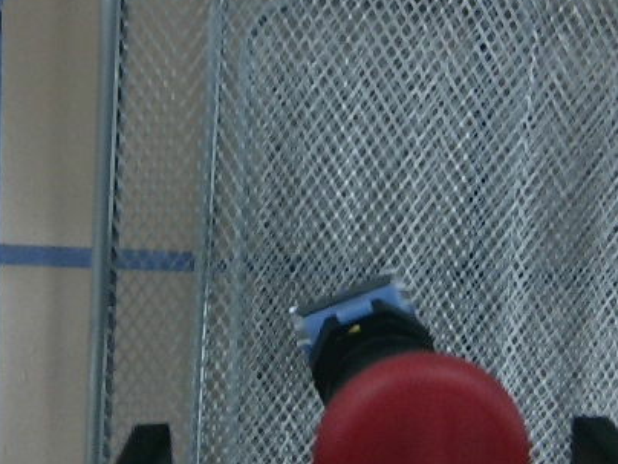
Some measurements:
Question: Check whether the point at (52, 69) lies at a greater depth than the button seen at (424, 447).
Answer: Yes

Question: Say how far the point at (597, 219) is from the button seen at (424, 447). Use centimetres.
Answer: 22.4 centimetres

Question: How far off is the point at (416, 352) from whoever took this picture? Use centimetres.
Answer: 12.8 centimetres

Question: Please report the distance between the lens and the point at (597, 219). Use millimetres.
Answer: 316 millimetres

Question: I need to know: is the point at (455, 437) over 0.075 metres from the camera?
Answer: Yes

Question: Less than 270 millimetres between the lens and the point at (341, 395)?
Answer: Yes

